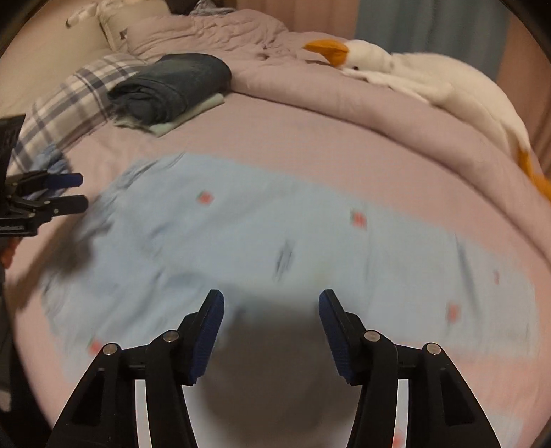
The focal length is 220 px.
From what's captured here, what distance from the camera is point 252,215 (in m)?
0.214

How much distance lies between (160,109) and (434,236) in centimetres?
44.8

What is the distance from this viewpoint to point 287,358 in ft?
0.447

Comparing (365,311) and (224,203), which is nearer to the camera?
(365,311)

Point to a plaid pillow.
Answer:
(68, 104)

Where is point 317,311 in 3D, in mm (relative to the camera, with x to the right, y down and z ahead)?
(33, 67, 158)

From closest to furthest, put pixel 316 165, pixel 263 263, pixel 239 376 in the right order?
1. pixel 239 376
2. pixel 263 263
3. pixel 316 165

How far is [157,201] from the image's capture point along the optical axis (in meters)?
0.221

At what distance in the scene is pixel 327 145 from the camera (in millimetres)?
301

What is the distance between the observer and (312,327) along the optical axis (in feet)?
0.493

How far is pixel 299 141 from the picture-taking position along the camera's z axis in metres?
0.304

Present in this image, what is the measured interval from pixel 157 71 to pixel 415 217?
1.588 ft

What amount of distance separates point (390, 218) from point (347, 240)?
2.62 inches

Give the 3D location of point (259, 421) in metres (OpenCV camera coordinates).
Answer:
(-0.011, 0.137, 0.106)

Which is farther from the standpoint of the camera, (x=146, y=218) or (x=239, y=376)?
(x=146, y=218)

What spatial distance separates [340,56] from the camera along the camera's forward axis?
0.421 m

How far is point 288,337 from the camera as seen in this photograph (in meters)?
0.146

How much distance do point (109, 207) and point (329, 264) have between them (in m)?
0.265
